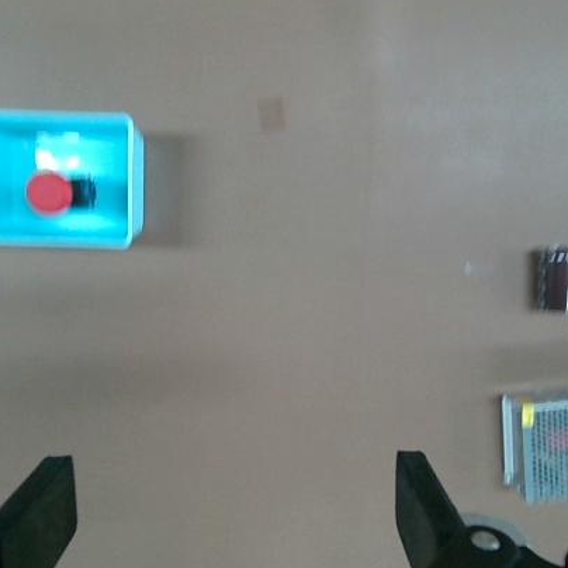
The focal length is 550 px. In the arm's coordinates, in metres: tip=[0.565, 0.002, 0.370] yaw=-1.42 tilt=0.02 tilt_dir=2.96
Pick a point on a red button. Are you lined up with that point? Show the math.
Red button: at (48, 196)
Spot straight below the gripper: (265, 281)
Gap right in the image ≈ -0.176 m
Gap up in the image ≈ 0.086 m
Image right, in the arm's axes = (cos(yaw), sin(yaw)) = (cos(-1.42), sin(-1.42)) = (0.150, -0.989)
Image up, in the arm's axes = (-sin(yaw), cos(yaw)) = (0.989, 0.150)
Move = gap right × image right + gap up × image up = -0.176 × (0.150, -0.989) + 0.086 × (0.989, 0.150) = (0.059, 0.187) m
Goal = tip + move = (0.565, 0.002) + (0.059, 0.187) = (0.624, 0.189) m
Distance to move = √(0.059² + 0.187²) = 0.196 m
Lined up (within 0.02 m)? 0.196 ≥ 0.02, so no
